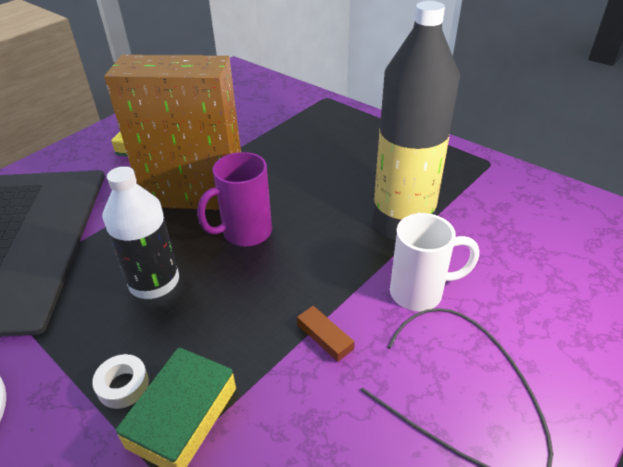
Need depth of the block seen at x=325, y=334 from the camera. roughly 62.9 cm
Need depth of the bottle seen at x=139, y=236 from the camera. roughly 62.4 cm
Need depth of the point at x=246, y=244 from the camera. roughly 76.3 cm
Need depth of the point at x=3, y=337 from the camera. roughly 65.2 cm
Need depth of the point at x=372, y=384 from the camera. roughly 59.9 cm
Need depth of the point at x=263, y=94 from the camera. roughly 110.0 cm
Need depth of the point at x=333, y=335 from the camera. roughly 62.7 cm
